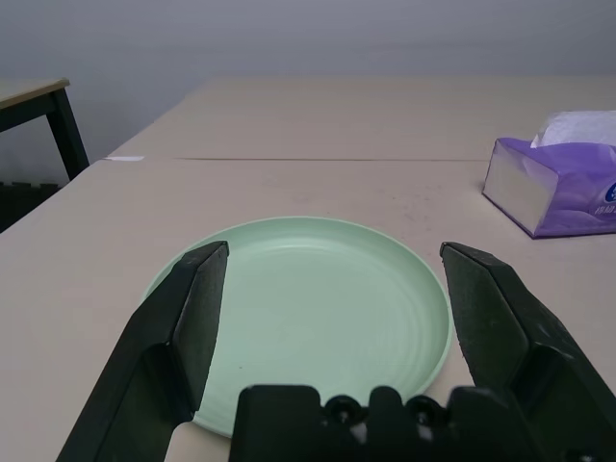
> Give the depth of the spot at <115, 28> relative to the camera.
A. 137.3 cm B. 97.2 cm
A
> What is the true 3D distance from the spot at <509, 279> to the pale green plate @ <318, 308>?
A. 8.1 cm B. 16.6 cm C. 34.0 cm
B
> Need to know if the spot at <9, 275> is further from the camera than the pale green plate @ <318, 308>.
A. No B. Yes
B
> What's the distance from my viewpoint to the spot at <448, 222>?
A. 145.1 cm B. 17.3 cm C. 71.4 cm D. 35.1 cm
D
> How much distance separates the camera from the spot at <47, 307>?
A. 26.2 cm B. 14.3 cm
A
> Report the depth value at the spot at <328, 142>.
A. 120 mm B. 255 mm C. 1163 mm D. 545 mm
D
